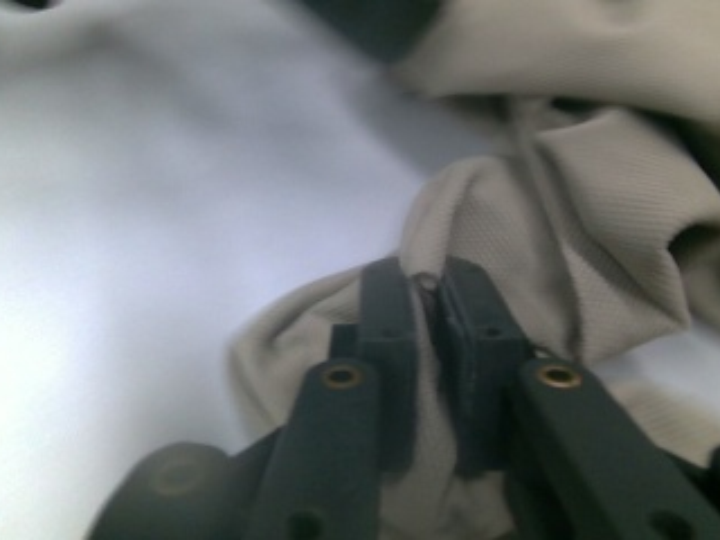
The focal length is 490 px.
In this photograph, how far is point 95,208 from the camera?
0.482ft

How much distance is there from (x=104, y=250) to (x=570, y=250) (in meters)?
0.12

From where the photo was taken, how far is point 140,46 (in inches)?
7.31

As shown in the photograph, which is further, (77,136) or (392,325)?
(77,136)

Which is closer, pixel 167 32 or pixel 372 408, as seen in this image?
pixel 372 408

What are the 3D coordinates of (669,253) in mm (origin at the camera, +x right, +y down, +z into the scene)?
(60, -3, 93)

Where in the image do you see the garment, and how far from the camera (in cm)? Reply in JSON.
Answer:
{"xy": [563, 226], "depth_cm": 10.2}

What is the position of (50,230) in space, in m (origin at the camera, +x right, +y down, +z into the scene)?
(-0.090, -0.011, 0.144)

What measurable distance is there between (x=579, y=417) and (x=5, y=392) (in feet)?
0.42

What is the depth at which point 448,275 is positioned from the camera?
0.311 feet

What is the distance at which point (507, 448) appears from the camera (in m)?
0.07

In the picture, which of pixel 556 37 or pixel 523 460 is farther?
pixel 556 37

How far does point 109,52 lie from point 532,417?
0.20 metres

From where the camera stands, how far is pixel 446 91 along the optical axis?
0.14 meters

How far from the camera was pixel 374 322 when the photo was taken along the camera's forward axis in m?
0.08

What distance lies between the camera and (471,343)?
7.5cm

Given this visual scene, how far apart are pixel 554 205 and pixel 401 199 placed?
0.04 m

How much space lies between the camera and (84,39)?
7.55 inches
